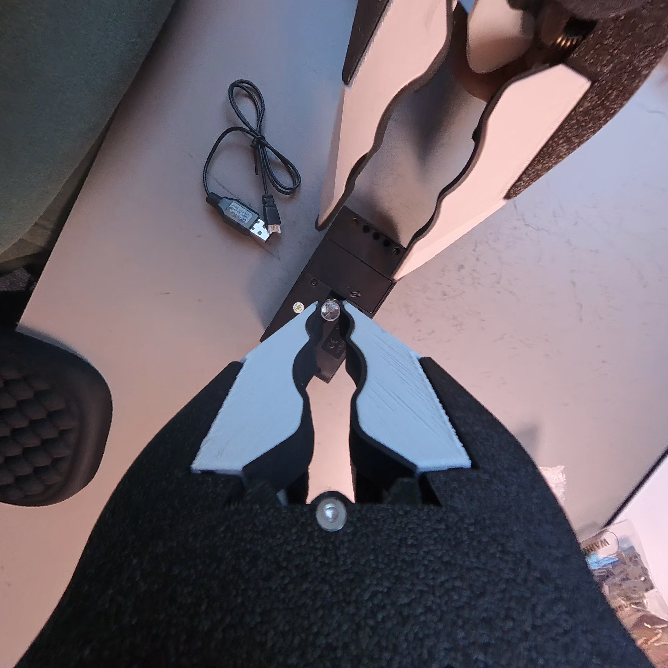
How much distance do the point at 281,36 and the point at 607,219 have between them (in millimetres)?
258

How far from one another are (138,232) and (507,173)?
0.228 metres

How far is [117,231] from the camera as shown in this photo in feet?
0.656

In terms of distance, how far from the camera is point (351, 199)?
19.9 cm

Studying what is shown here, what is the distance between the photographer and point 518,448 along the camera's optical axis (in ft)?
0.222

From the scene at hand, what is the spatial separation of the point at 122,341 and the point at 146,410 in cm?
5.7

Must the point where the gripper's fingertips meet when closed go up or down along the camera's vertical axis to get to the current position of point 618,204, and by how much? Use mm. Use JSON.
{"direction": "up", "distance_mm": 78}

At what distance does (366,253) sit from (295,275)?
56 millimetres

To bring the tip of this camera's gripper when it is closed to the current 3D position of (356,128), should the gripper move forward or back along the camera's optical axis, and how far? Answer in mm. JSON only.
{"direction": "back", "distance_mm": 28}

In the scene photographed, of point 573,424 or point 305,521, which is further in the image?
point 573,424

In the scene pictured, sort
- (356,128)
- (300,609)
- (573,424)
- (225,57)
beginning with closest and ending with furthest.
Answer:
(300,609)
(356,128)
(225,57)
(573,424)

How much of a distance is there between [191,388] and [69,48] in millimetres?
204

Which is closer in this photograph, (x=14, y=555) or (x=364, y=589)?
(x=364, y=589)

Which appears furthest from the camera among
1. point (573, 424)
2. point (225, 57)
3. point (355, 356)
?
point (573, 424)

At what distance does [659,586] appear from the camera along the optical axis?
0.245 metres

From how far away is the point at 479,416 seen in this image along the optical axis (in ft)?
0.250

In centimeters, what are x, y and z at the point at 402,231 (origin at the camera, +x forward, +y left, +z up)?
(20.2, -4.9, 7.4)

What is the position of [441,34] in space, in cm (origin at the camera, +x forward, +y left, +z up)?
(10.1, -3.9, 10.8)

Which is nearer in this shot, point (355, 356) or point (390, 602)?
point (390, 602)

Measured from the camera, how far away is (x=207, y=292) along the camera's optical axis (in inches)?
8.19

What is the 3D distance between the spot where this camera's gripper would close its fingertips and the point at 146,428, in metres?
0.188

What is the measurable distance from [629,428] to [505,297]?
0.152 metres

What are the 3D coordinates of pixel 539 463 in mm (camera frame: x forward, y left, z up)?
(231, -170, -107)

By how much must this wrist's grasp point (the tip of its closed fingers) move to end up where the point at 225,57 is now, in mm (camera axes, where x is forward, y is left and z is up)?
(31, 71, 167)

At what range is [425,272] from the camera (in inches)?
8.17

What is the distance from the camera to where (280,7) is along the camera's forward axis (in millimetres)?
180

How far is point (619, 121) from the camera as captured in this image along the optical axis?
192mm
